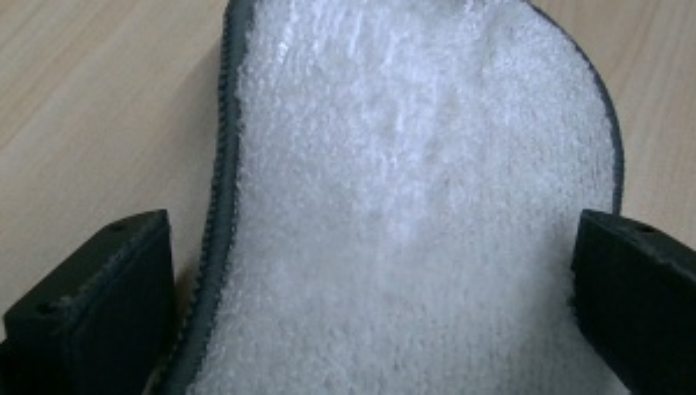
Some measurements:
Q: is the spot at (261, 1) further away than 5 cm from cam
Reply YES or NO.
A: YES
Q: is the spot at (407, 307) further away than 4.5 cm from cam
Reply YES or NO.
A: YES
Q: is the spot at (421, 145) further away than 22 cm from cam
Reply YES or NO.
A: NO
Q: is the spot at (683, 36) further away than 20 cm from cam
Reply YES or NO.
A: NO
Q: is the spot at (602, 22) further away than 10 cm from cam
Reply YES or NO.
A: YES
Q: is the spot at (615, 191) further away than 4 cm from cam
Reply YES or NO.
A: YES
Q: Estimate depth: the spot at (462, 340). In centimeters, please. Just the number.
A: 8.7
